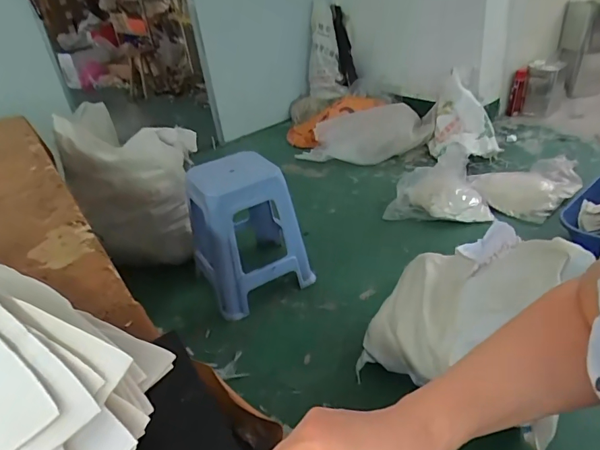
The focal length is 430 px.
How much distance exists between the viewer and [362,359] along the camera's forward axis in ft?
4.121

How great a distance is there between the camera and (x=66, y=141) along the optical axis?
150.1cm

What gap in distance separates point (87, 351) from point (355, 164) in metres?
2.131

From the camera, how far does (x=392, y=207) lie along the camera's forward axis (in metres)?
1.881

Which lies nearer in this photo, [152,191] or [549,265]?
[549,265]

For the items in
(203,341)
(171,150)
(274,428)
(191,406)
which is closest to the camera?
(191,406)

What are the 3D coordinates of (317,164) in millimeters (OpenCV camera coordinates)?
(95, -337, 2388)

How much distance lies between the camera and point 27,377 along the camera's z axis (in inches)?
13.70

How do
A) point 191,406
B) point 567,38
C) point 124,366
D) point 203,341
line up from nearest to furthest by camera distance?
point 124,366, point 191,406, point 203,341, point 567,38

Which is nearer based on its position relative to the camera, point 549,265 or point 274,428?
point 274,428

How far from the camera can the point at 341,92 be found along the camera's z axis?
8.896ft

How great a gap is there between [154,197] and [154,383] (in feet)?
3.990

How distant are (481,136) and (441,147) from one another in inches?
8.02

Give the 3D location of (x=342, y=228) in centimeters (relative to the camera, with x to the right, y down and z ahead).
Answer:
(18.4, 1.6, 189.1)

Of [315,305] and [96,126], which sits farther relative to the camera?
[96,126]

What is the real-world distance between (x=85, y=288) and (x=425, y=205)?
152.5 cm

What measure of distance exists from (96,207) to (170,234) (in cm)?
28.6

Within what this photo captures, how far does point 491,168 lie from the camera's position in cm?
207.1

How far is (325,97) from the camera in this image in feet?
9.361

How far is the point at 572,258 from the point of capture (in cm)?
87.4

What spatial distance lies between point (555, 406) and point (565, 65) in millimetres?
2362

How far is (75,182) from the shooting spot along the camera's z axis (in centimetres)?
157.4

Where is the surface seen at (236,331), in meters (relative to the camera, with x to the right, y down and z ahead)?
(-0.214, 0.357, 1.455)
